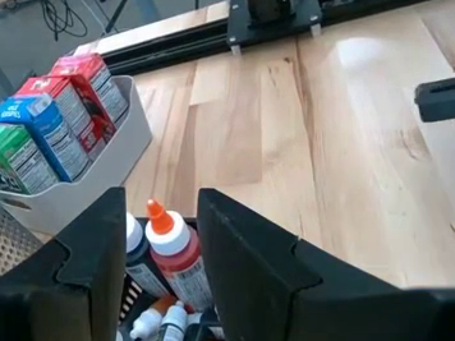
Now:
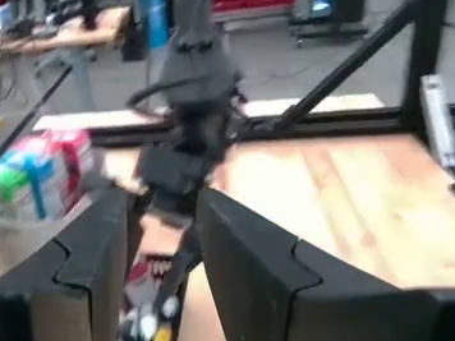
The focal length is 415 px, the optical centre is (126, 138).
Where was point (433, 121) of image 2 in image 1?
out of view
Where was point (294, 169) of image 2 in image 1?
[414, 49]
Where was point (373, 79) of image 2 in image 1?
out of view
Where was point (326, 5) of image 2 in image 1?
out of view
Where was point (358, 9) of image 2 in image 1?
out of view
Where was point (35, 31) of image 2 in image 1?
out of view
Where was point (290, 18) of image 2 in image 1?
out of view
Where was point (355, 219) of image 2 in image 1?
out of view
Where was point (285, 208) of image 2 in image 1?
[405, 113]
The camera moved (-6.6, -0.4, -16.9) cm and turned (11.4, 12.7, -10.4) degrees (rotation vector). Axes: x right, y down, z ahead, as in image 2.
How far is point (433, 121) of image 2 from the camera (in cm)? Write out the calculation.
Same point in image 1: out of view, so can't triangulate
Depth by eye ~ 66.7 cm
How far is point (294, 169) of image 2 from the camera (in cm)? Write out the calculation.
Same point in image 1: (414, 49)
Lens distortion: too large to triangulate
Depth by eye ~ 68.8 cm
